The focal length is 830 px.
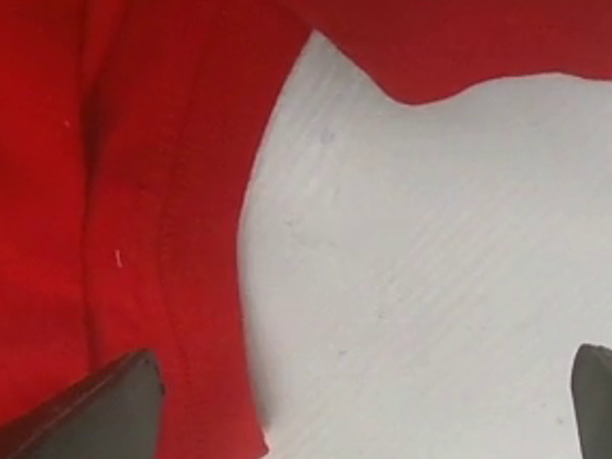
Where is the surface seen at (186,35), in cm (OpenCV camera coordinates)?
(-2.5, -4.2, 18.8)

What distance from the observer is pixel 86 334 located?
0.235 metres

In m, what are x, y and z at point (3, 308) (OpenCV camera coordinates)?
(-0.081, 0.022, 0.229)

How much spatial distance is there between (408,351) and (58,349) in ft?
0.334

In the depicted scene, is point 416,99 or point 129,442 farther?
point 416,99

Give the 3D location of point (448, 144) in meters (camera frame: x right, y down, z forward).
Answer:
(0.037, -0.021, 0.210)

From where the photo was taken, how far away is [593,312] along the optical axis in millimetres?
240

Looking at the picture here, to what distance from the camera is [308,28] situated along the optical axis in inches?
7.40

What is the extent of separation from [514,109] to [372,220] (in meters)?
0.047

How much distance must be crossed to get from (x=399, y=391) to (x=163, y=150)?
4.25 inches

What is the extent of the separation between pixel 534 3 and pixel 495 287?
0.085 metres

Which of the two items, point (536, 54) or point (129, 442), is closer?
point (129, 442)

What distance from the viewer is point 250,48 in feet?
0.621

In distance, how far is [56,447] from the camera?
0.345 feet

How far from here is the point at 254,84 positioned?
196 millimetres

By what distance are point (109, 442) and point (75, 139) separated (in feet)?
0.318

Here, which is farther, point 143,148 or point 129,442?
point 143,148

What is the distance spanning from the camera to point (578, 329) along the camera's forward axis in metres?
0.244

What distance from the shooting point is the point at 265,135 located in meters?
0.210

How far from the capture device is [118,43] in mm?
190

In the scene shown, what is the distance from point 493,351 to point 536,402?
1.10 inches
